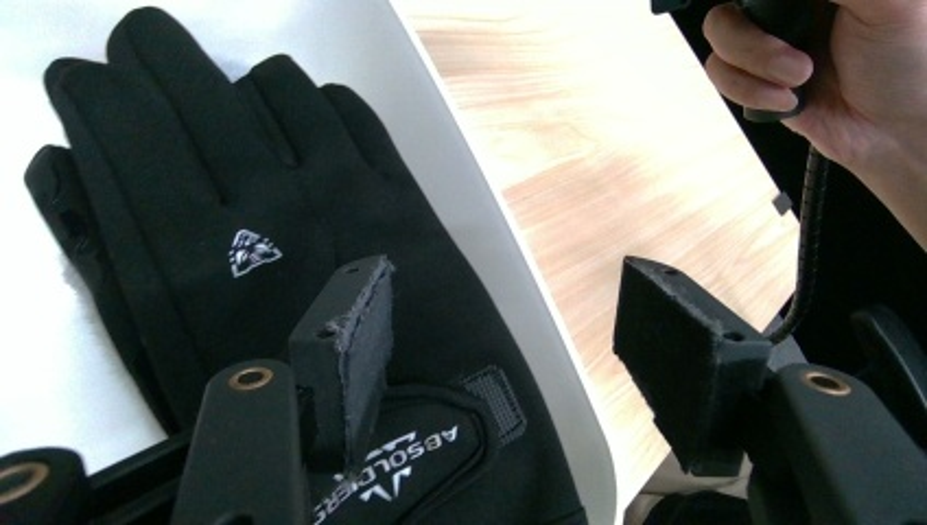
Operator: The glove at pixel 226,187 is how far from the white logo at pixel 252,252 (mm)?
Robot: 23 millimetres
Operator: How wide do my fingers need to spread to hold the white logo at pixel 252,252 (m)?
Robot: 0.012 metres
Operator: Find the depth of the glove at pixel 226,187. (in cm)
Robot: 14.5 centimetres
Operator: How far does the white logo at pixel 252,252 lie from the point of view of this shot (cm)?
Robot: 14.1 centimetres
